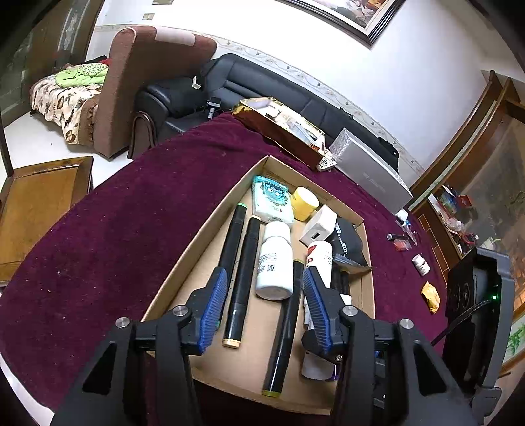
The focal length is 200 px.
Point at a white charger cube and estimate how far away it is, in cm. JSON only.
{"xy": [319, 225], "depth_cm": 23.1}
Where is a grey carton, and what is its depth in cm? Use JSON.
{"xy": [371, 170], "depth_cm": 50.6}
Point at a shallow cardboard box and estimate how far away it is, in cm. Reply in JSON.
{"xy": [199, 236], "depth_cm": 15.4}
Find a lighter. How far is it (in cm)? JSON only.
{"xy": [399, 241], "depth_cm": 43.2}
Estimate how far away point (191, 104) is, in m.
1.06
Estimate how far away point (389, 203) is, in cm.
55.0
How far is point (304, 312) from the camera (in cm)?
18.7
